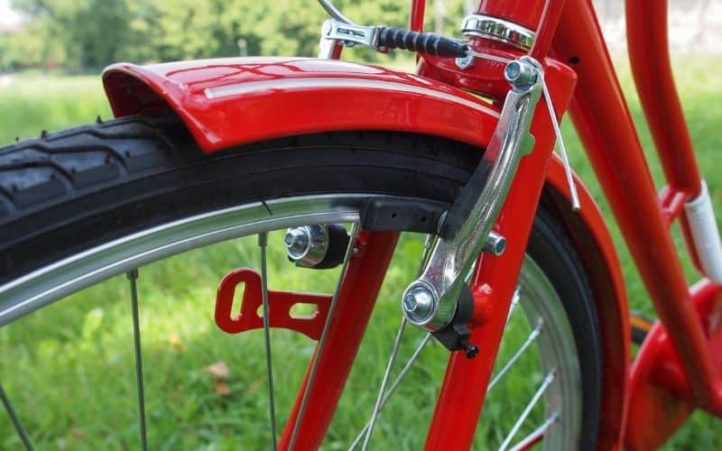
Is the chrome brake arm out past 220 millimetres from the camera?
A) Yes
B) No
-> A)
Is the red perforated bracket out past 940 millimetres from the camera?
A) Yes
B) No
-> B)
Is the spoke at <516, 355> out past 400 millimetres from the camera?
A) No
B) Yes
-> B)
